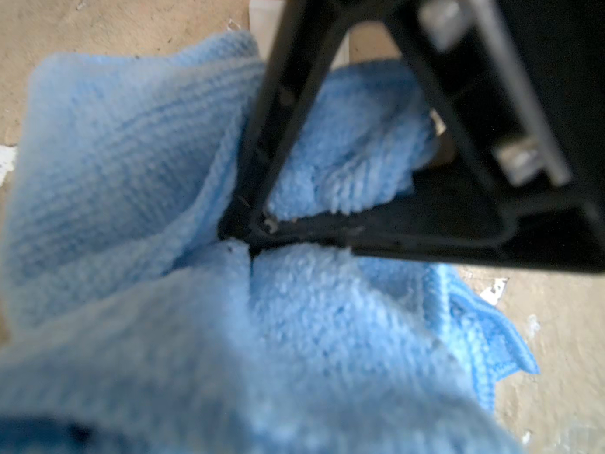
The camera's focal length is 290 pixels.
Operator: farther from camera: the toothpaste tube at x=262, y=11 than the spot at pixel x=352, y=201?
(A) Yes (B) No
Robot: A
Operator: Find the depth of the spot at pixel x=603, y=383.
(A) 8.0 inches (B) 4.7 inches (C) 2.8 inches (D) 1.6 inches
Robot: B
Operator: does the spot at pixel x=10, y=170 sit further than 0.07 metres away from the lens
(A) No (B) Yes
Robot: B
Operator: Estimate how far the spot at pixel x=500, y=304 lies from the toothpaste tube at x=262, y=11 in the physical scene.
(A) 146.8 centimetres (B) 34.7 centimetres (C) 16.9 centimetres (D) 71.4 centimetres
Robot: C
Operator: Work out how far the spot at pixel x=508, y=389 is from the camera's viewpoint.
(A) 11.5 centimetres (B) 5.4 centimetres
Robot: A
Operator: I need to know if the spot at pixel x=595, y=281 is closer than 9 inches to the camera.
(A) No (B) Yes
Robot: B
